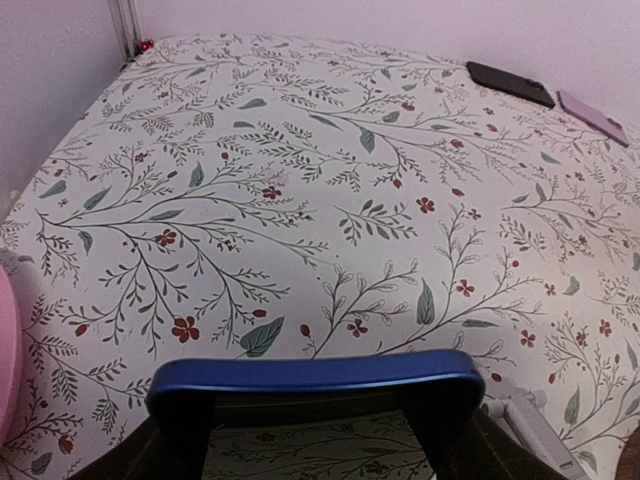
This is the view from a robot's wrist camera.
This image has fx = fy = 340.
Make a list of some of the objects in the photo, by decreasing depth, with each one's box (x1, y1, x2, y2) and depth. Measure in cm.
black smartphone: [466, 61, 555, 108], 42.5 cm
pink smartphone: [558, 91, 630, 147], 41.5 cm
gray plastic object: [481, 391, 590, 480], 14.9 cm
black smartphone: [147, 350, 485, 480], 6.0 cm

